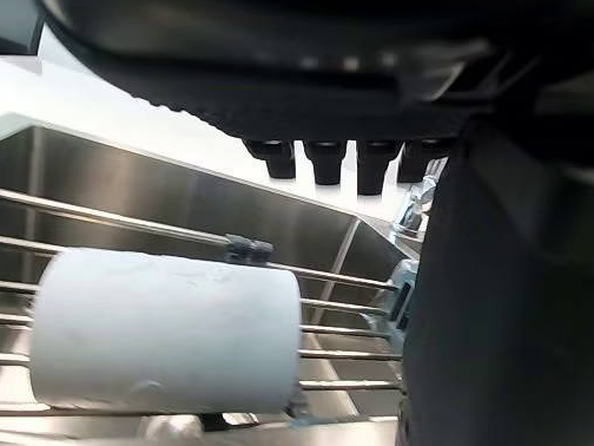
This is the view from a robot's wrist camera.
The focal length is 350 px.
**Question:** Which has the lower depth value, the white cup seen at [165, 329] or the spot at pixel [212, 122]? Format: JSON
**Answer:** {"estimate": "spot at pixel [212, 122]"}

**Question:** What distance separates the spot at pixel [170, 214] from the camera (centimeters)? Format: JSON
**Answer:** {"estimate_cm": 43.6}

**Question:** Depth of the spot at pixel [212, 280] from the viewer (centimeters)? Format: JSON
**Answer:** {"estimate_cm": 17.4}

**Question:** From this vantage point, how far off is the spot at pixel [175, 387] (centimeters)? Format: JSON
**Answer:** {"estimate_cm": 15.0}

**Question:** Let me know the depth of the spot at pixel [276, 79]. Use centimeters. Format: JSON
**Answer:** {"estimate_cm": 5.2}

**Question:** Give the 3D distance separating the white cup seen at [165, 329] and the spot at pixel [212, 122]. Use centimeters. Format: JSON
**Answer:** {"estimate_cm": 11.2}

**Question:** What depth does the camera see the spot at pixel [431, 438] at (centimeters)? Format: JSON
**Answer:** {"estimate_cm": 5.9}

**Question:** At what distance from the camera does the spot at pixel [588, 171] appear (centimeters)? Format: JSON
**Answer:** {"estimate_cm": 3.7}

